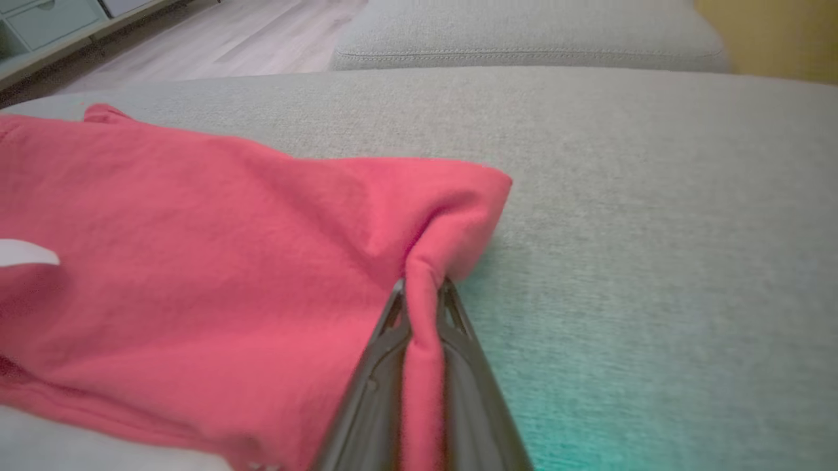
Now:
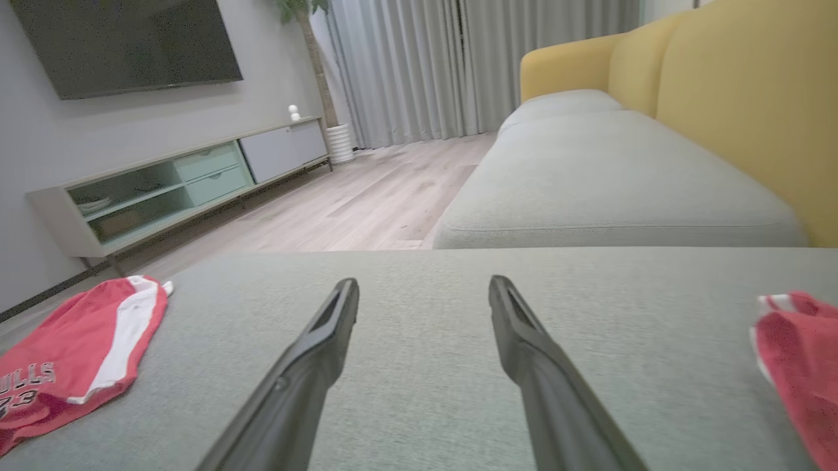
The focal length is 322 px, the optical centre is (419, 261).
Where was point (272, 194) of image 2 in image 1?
[139, 35]
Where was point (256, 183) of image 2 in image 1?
[112, 17]
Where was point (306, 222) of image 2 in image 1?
[188, 70]
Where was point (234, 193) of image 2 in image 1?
[82, 31]
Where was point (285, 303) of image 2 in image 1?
hidden
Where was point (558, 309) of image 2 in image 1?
[434, 124]
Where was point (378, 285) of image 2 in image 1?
[210, 109]
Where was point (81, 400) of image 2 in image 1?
out of view
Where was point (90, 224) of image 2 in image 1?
out of view
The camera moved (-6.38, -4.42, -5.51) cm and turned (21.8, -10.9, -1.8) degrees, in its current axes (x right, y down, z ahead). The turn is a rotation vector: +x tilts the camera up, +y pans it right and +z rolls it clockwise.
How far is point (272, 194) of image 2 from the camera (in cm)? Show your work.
Same point in image 1: (139, 35)
Lens distortion: too large to triangulate
Depth by eye ≈ 266.2 cm
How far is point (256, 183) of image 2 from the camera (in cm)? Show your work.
Same point in image 1: (112, 17)
Lens distortion: too large to triangulate
Depth by eye ≈ 228.3 cm
